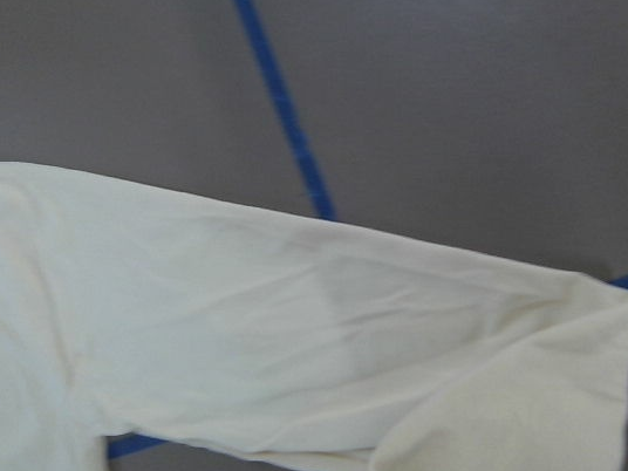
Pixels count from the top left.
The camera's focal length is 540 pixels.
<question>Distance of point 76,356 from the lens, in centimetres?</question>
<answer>33.6 centimetres</answer>
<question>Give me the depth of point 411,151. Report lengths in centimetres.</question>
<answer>26.7 centimetres</answer>
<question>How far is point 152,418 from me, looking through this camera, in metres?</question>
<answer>0.321 metres</answer>
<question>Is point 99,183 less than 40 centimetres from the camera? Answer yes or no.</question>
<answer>yes</answer>
